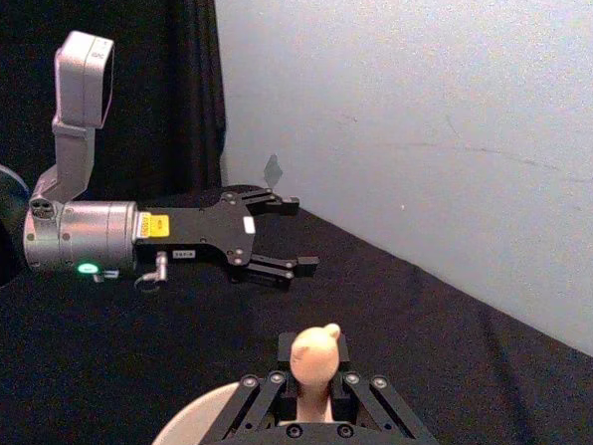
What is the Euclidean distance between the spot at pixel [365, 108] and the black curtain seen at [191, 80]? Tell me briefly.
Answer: About 0.469 meters, straight-line.
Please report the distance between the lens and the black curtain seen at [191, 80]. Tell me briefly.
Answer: It's roughly 0.867 meters from the lens.
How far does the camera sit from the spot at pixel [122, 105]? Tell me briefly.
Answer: The camera is 0.841 meters from the spot at pixel [122, 105].
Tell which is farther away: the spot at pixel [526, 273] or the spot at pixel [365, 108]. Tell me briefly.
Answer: That would be the spot at pixel [365, 108].
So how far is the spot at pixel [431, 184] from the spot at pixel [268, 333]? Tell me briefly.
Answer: Close to 0.283 meters.
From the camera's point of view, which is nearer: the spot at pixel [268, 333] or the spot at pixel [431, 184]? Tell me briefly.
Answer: Going with the spot at pixel [268, 333].
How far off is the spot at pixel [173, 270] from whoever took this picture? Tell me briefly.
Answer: Depth: 0.532 meters.
